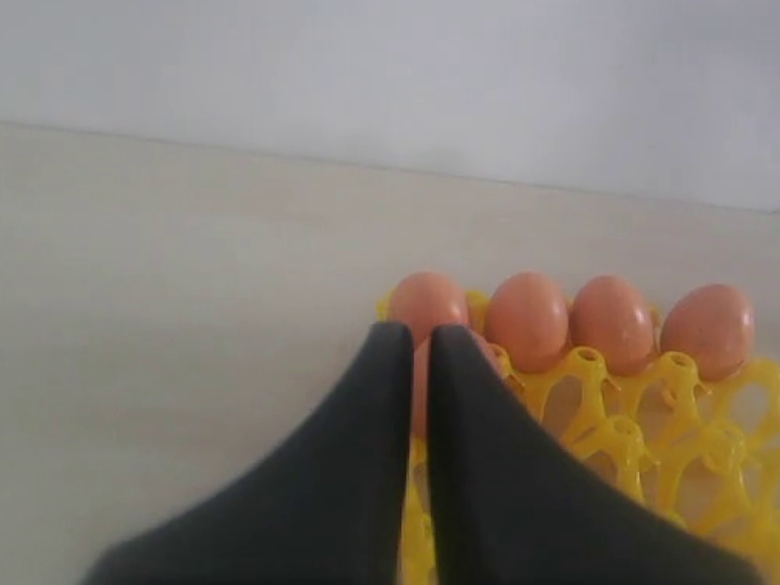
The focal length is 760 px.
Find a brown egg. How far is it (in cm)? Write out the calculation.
Position in the image: (708, 326)
Endpoints: (693, 357), (739, 291)
Span in pixels = √((739 - 693)² + (357 - 291)²) = 80 px
Actual span ≈ 4.5 cm
Depth = focal length × actual span / span in pixels = 760 × 4.5 / 80 = 42.8 cm
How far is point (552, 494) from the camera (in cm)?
6.6
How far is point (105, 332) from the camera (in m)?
0.410
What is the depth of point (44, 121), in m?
0.609
